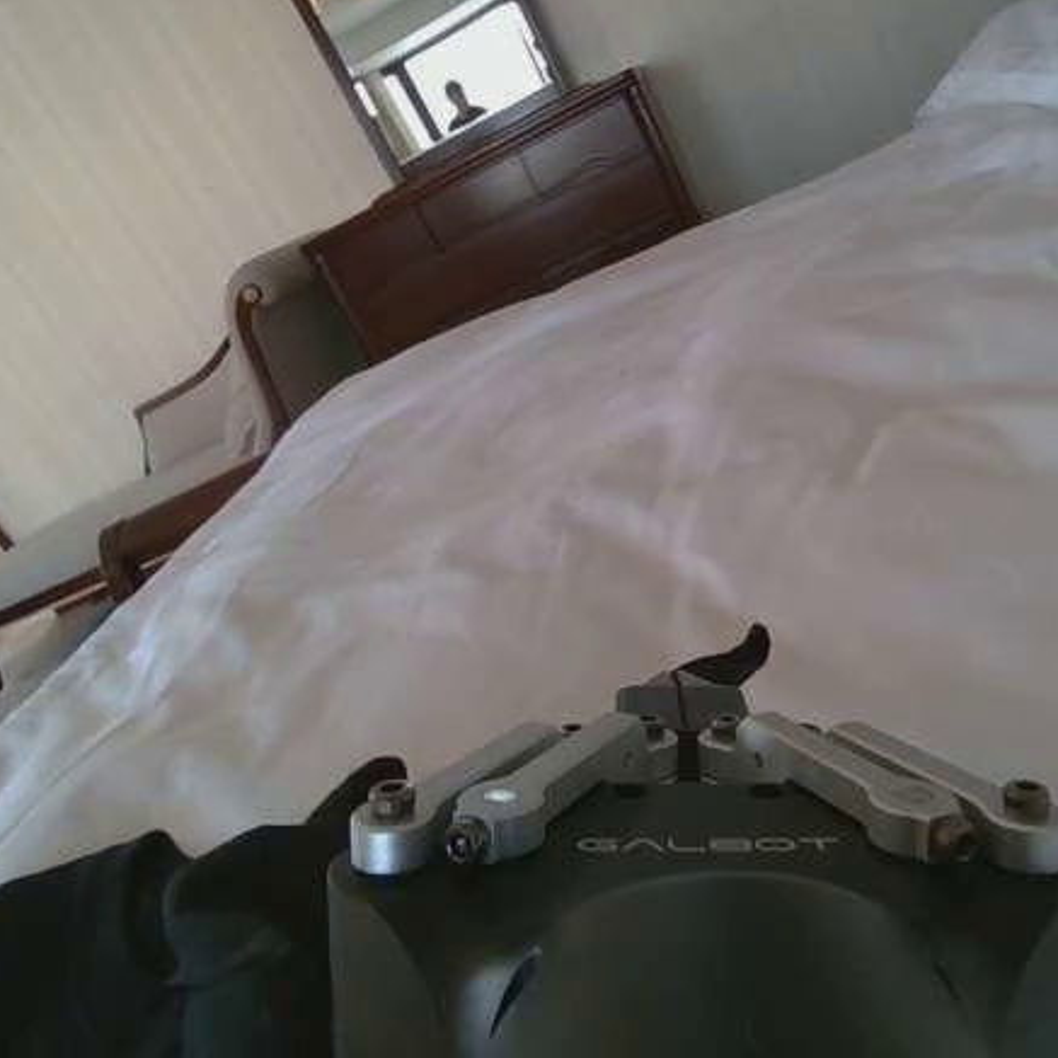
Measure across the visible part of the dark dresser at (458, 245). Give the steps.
Physical size ≈ 113.2 cm
Opposite edges: (341, 304), (663, 143)
Size in pixels = √((663 - 341)² + (304 - 143)²) = 360 px
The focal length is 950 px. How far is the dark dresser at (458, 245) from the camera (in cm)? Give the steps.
Depth = focal length × physical size / size in pixels = 950 × 113.2 / 360 = 298.7 cm
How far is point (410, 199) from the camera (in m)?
2.877
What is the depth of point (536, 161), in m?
2.806
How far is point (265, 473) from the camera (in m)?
1.233
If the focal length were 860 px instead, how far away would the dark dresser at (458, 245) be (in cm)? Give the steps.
Depth = focal length × physical size / size in pixels = 860 × 113.2 / 360 = 270.4 cm
